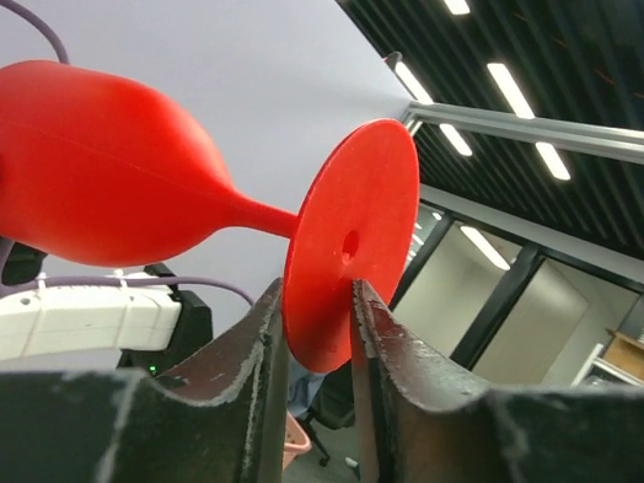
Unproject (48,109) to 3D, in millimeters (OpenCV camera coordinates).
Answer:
(-99, -48, 171)

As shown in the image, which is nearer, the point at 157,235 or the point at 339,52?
the point at 157,235

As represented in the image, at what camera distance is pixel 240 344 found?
0.306 feet

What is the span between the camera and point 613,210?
3.463 metres

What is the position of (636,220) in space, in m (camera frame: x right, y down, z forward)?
(2.225, -0.149, 3.384)

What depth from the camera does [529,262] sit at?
4467 millimetres

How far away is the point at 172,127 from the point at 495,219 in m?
4.882

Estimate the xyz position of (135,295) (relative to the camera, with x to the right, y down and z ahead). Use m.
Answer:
(-0.166, 0.048, 0.427)

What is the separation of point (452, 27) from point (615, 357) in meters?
2.626

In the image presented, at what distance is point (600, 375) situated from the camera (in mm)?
3536

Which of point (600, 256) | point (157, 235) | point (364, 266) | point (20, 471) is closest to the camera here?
point (20, 471)

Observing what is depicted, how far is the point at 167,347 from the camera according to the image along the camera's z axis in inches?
18.06

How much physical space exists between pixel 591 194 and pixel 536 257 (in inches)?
43.36

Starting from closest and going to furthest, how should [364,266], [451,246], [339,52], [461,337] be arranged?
[364,266]
[339,52]
[461,337]
[451,246]

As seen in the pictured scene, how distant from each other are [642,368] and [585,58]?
7.533ft

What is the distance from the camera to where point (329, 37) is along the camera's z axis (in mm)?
857

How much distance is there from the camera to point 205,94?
766 millimetres

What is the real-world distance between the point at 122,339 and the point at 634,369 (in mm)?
3918

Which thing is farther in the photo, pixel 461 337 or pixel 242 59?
pixel 461 337

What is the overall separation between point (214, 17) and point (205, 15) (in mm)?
14

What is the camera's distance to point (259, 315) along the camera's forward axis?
111 mm

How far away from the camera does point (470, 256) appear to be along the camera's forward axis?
4878mm

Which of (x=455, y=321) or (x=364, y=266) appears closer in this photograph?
(x=364, y=266)
